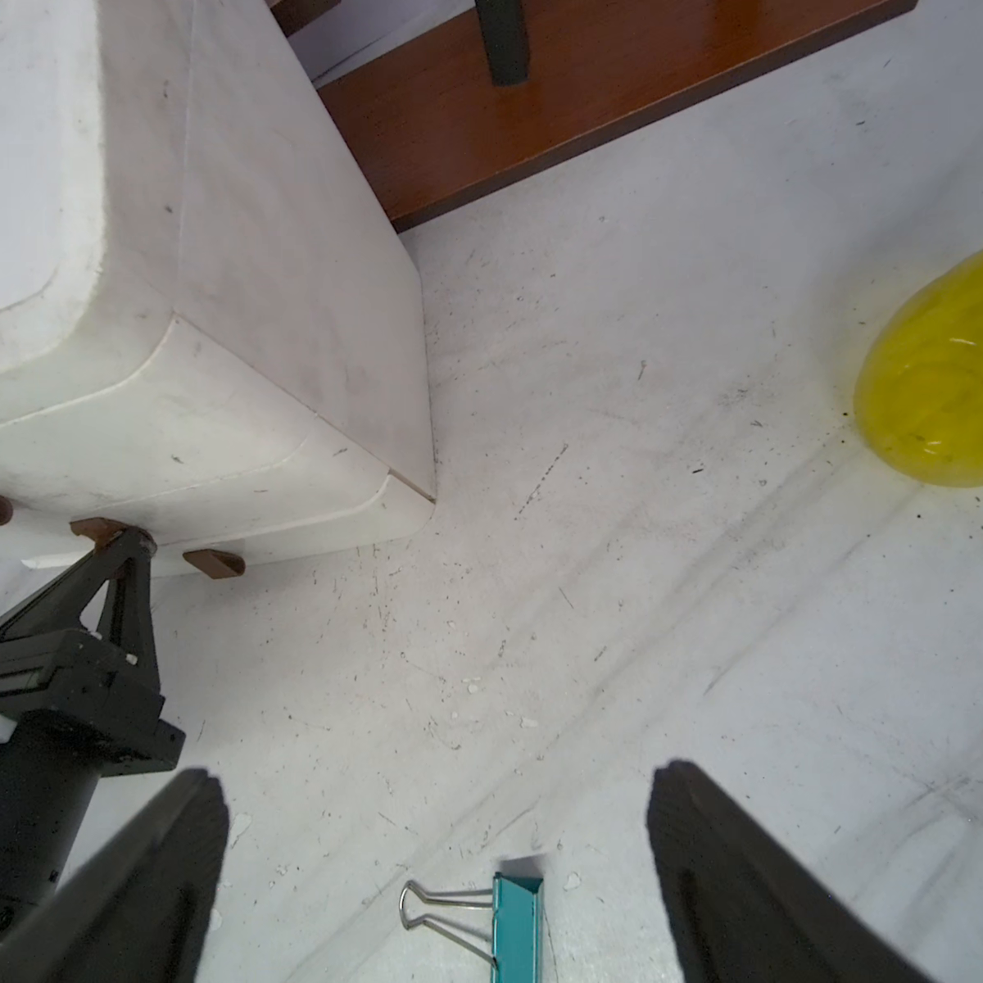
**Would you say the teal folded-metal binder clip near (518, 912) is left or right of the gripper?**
right

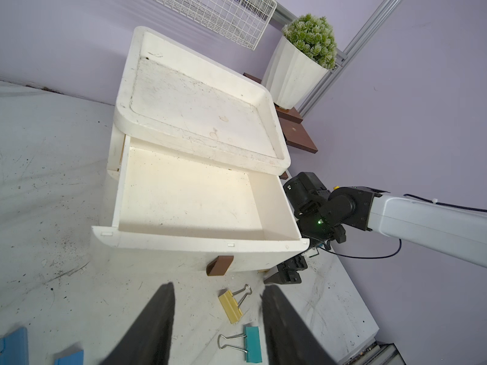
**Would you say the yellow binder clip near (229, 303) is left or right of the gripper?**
right

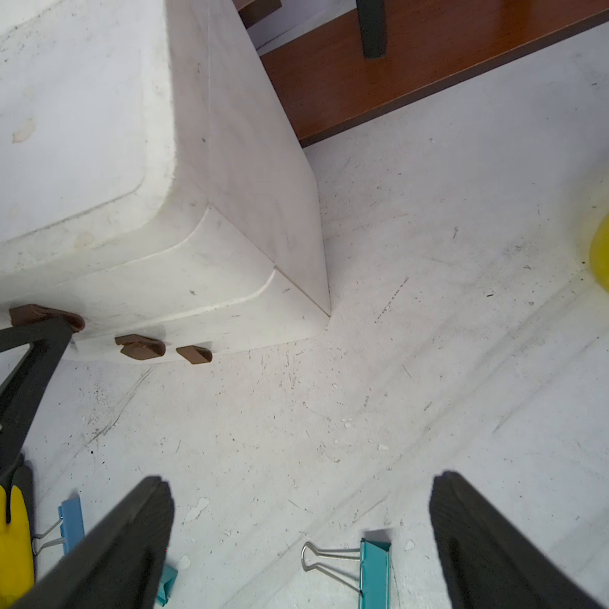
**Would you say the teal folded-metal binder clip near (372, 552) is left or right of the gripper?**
right

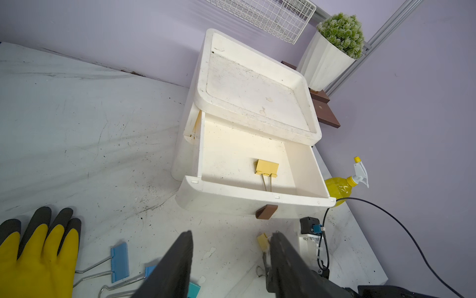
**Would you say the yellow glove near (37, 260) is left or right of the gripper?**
left

